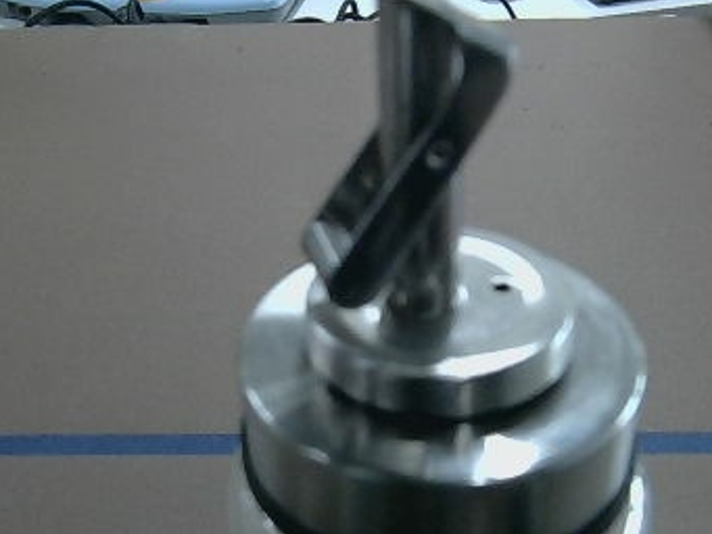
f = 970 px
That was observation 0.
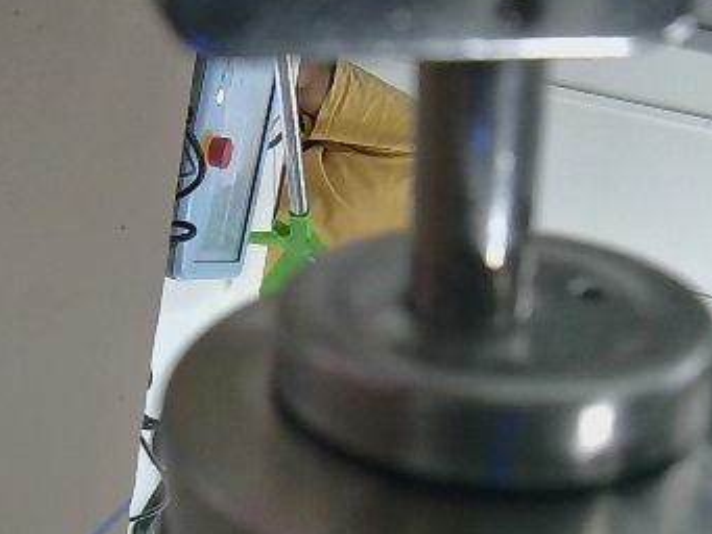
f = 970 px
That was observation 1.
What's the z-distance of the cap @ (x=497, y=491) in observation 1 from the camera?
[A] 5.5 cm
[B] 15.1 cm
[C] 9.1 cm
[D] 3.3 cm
B
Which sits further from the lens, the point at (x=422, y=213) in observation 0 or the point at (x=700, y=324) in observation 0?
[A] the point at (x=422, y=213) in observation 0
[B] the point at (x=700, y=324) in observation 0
B
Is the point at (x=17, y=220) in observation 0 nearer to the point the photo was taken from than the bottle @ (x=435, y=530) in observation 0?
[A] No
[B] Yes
A
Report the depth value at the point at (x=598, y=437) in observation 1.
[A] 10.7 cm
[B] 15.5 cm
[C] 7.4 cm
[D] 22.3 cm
B
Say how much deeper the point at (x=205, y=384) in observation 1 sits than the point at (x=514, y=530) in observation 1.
3.3 cm.
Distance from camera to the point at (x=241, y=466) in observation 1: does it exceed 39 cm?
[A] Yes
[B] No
B
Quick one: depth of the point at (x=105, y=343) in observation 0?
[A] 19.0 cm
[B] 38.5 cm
B
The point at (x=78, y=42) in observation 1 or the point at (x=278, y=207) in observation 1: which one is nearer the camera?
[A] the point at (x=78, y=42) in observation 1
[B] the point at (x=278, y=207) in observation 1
A
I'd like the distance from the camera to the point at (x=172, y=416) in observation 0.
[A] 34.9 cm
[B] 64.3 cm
A
